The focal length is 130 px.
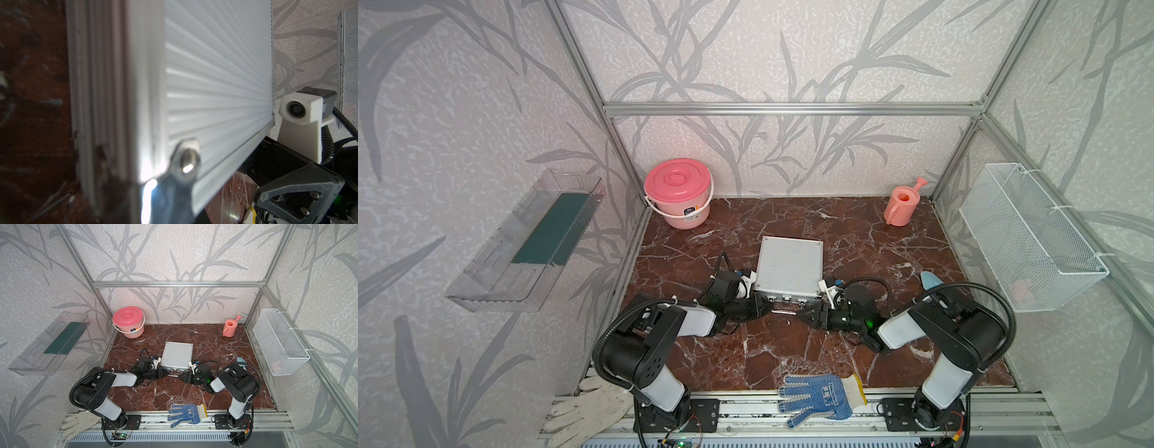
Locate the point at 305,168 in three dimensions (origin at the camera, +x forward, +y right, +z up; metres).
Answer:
(0.144, 0.146, -0.061)

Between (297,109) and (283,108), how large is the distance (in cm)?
1.4

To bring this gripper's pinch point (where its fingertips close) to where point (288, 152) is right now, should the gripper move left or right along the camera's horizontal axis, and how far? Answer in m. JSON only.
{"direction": "right", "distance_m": 0.146}

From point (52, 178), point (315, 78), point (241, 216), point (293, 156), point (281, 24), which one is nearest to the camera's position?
point (52, 178)

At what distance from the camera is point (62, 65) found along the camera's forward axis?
0.198ft

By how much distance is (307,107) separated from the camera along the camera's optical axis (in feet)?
0.469

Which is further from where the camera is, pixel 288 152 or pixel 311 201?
pixel 288 152

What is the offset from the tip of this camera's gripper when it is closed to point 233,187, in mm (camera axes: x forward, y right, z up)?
(135, 101, -81)

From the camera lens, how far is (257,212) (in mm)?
71

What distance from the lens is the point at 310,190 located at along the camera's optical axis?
12.7cm

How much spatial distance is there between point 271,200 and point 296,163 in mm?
55

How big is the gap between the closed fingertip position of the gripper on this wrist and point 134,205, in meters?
0.054

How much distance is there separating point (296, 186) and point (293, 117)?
0.251 feet

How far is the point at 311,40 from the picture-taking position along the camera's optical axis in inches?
19.85

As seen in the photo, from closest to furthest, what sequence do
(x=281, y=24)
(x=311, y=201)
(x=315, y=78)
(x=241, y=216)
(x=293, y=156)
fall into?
(x=311, y=201) < (x=293, y=156) < (x=241, y=216) < (x=315, y=78) < (x=281, y=24)

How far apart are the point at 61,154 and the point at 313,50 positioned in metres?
0.789

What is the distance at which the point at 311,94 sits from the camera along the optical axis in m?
0.151

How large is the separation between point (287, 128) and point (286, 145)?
0.029 metres

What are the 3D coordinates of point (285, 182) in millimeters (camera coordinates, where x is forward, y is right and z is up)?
(130, 111, -69)

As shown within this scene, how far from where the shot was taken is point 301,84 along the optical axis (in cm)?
54.1

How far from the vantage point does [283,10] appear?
1.787 feet

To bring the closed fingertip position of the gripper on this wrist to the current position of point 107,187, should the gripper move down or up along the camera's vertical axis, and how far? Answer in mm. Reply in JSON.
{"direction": "up", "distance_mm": 21}

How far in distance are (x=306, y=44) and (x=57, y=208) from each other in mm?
800

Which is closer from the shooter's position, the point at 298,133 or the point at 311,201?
the point at 311,201

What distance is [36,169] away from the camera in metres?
0.054

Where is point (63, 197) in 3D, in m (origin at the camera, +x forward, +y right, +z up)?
(0.060, -0.056, -0.039)
